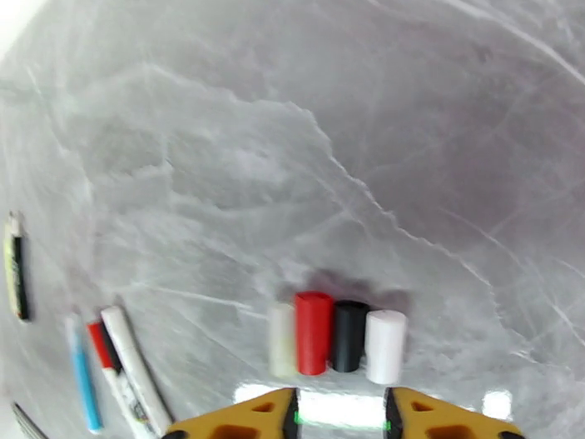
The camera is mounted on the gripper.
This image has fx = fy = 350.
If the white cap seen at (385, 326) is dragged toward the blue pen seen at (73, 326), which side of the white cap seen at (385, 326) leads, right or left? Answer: left
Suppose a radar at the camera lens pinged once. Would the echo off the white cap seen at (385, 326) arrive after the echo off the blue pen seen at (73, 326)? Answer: no
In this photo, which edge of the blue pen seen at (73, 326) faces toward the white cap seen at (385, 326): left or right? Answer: right
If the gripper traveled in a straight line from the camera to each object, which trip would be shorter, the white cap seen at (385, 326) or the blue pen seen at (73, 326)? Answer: the white cap
